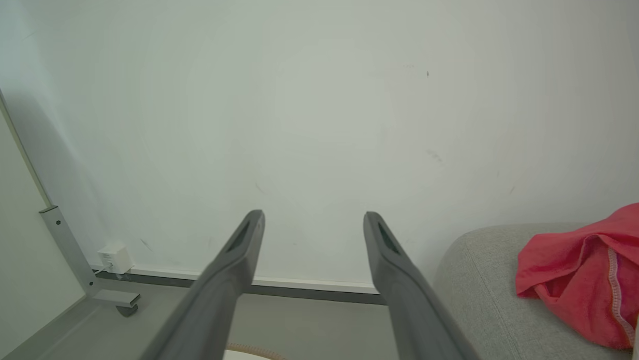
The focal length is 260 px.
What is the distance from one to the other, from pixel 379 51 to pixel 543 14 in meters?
0.275

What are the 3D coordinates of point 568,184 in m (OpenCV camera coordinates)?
(0.510, 0.007, 0.501)

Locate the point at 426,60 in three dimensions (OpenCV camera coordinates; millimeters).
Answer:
(199, -223, 490)

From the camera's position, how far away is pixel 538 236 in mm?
305

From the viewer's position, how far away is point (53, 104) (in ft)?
2.364

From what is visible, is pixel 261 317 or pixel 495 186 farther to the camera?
pixel 261 317

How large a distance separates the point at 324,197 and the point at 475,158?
1.124 feet

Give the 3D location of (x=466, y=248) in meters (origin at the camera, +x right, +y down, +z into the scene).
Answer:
(0.246, 0.114, 0.413)

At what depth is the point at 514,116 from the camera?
486mm

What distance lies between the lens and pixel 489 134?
507 millimetres

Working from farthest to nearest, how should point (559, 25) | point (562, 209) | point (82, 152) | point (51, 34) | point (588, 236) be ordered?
point (82, 152) > point (51, 34) > point (562, 209) > point (559, 25) > point (588, 236)

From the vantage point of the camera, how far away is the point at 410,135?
0.540 metres

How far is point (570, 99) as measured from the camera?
1.491 feet

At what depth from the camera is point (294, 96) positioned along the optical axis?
1.859ft

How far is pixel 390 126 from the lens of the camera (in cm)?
54.3

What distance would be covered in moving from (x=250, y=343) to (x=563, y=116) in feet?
2.814

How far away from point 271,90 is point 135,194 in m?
0.560

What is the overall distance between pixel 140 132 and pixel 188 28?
0.308m

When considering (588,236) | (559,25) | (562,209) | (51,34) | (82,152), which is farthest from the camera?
(82,152)

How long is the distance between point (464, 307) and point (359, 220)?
324 mm

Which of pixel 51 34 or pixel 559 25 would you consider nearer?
pixel 559 25

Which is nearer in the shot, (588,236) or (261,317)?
(588,236)

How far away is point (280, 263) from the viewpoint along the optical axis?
741 mm
